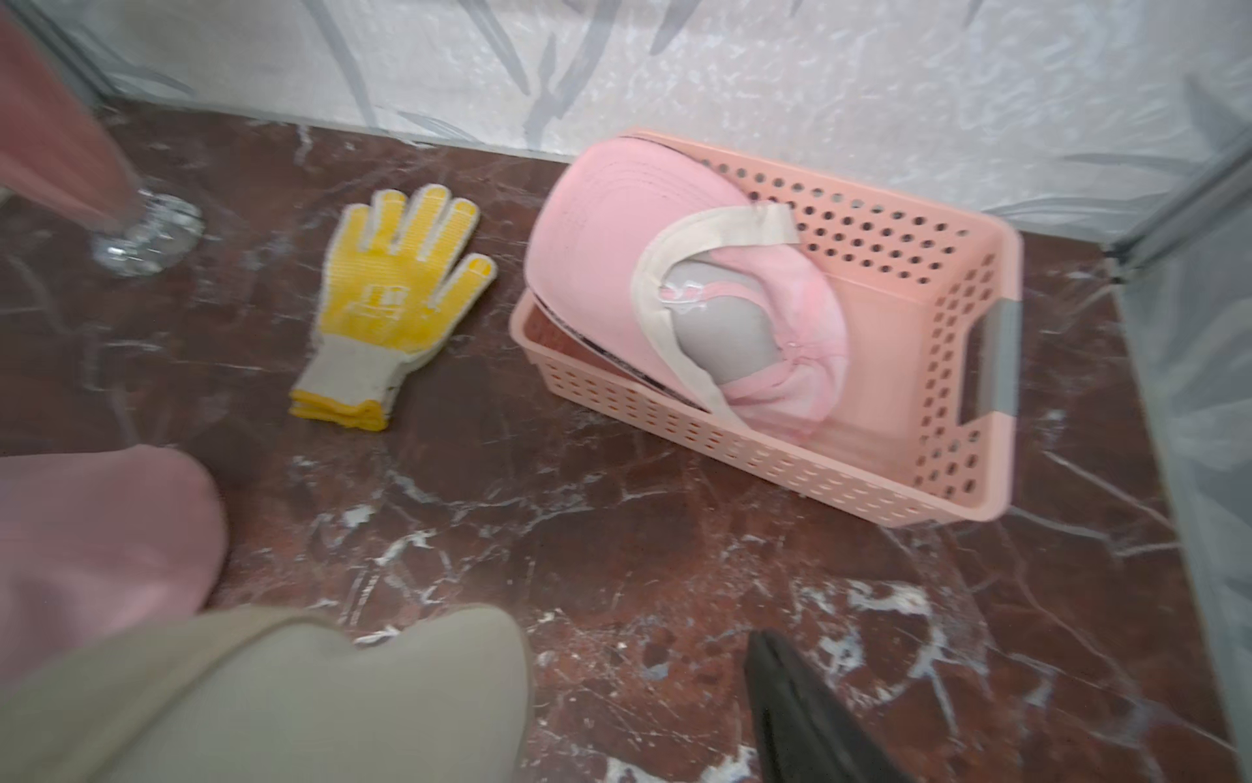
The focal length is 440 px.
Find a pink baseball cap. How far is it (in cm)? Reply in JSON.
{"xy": [641, 210], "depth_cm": 32.1}
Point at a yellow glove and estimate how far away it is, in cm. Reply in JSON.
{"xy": [388, 311], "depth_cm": 37.9}
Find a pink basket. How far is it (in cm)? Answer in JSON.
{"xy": [906, 458], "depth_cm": 31.6}
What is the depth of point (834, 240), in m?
0.365
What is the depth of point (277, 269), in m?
0.423
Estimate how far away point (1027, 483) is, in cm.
31.5
